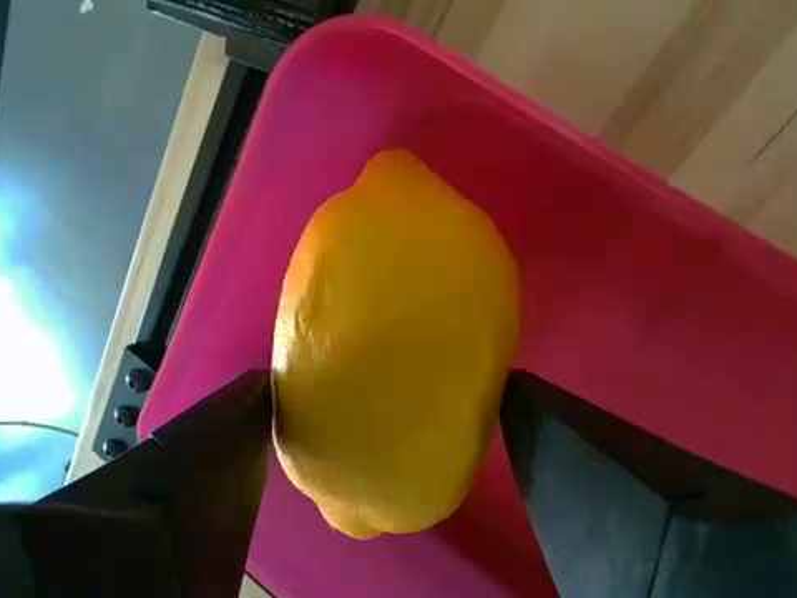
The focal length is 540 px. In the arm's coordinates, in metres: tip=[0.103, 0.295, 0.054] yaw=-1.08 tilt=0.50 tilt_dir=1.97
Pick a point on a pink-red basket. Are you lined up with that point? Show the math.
Pink-red basket: pixel (673, 233)
Spot straight below the gripper: (393, 397)
Gap right in the picture: about 0.046 m
Gap up in the picture: about 0.030 m
Picture right, in the arm's axes = (cos(yaw), sin(yaw)) = (cos(-1.08), sin(-1.08)) = (0.471, -0.882)
Picture up, in the arm's axes = (-sin(yaw), cos(yaw)) = (0.882, 0.471)
Move = gap right * picture right + gap up * picture up = 0.046 * (0.471, -0.882) + 0.030 * (0.882, 0.471) = (0.048, -0.026) m
New position = tip + move = (0.103, 0.295) + (0.048, -0.026) = (0.151, 0.269) m
Length of the move = sqrt(0.048^2 + (-0.026)^2) = 0.055 m
Lined up (within 0.02 m)? 0.055 >= 0.02, so no
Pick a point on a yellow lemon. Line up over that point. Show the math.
Yellow lemon: pixel (394, 339)
Spot straight below the gripper: (393, 397)
Gap right in the picture: about 0.006 m
Gap up in the picture: about 0.018 m
Picture right, in the arm's axes = (cos(yaw), sin(yaw)) = (cos(-1.08), sin(-1.08)) = (0.471, -0.882)
Picture up, in the arm's axes = (-sin(yaw), cos(yaw)) = (0.882, 0.471)
Move = gap right * picture right + gap up * picture up = 0.006 * (0.471, -0.882) + 0.018 * (0.882, 0.471) = (0.019, 0.003) m
New position = tip + move = (0.103, 0.295) + (0.019, 0.003) = (0.122, 0.298) m
Length of the move = sqrt(0.019^2 + 0.003^2) = 0.019 m
Lined up before moving (within 0.02 m)? 0.019 < 0.02, so yes
